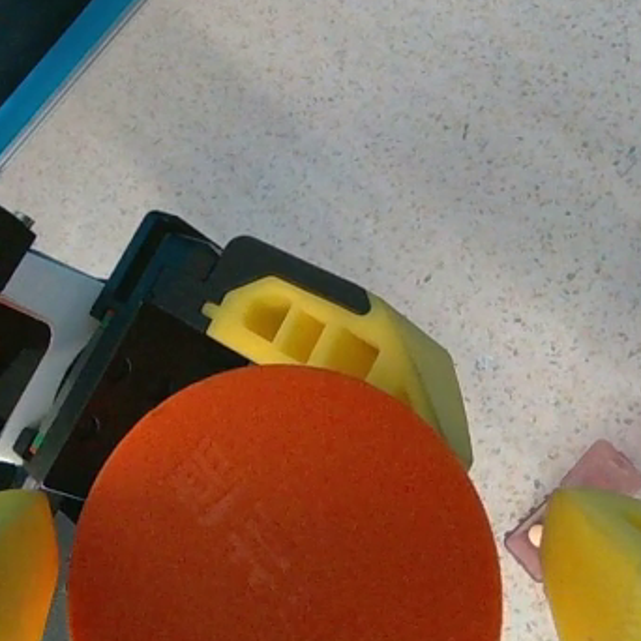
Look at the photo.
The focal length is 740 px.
How far away from the viewer does the orange cap sit?
0.082 m
